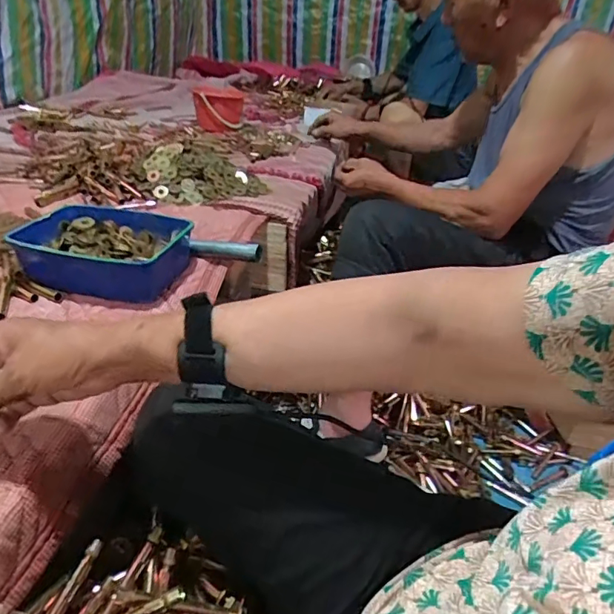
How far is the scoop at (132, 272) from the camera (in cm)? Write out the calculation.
Endpoints: (9, 232), (254, 261)
Real size ≈ 32.7 cm
Size in pixels = sqrt((254 - 9)^2 + (261 - 232)^2) = 247 px
Focal length ≈ 490 px
Depth = focal length * real size / size in pixels = 490 * 32.7 / 247 = 64.9 cm
